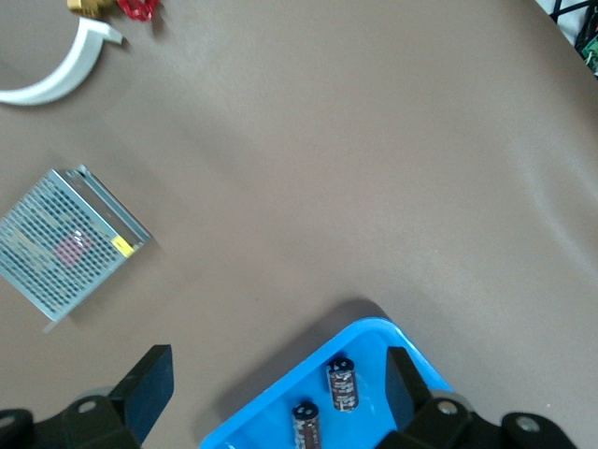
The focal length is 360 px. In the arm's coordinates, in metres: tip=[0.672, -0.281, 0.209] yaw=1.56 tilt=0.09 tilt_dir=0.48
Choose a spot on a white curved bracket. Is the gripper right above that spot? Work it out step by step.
White curved bracket: at (79, 61)
Going straight down, the gripper lands at: (283, 254)
Offset right in the picture ≈ -0.175 m
Offset up in the picture ≈ 0.186 m
Picture right, in the arm's axes = (cos(yaw), sin(yaw)) = (cos(1.56), sin(1.56)) = (0.011, 1.000)
Picture up, in the arm's axes = (-sin(yaw), cos(yaw)) = (-1.000, 0.011)
Move = offset right × picture right + offset up × picture up = -0.175 × (0.011, 1.000) + 0.186 × (-1.000, 0.011) = (-0.188, -0.173) m
New position = tip + move = (0.672, -0.281) + (-0.188, -0.173) = (0.484, -0.454) m
Length of the move = √((-0.188)² + (-0.173)²) = 0.255 m
Lined up (within 0.02 m)? 0.255 ≥ 0.02, so no
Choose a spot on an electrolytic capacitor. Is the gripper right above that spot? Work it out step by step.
Electrolytic capacitor: at (341, 369)
Going straight down, the gripper lands at: (283, 254)
Offset right in the picture ≈ 0.056 m
Offset up in the picture ≈ -0.117 m
Picture right, in the arm's axes = (cos(yaw), sin(yaw)) = (cos(1.56), sin(1.56)) = (0.011, 1.000)
Picture up, in the arm's axes = (-sin(yaw), cos(yaw)) = (-1.000, 0.011)
Move = offset right × picture right + offset up × picture up = 0.056 × (0.011, 1.000) + (-0.117) × (-1.000, 0.011) = (0.118, 0.055) m
New position = tip + move = (0.672, -0.281) + (0.118, 0.055) = (0.790, -0.226) m
Length of the move = √(0.118² + 0.055²) = 0.130 m
Lined up (within 0.02 m)? 0.130 ≥ 0.02, so no
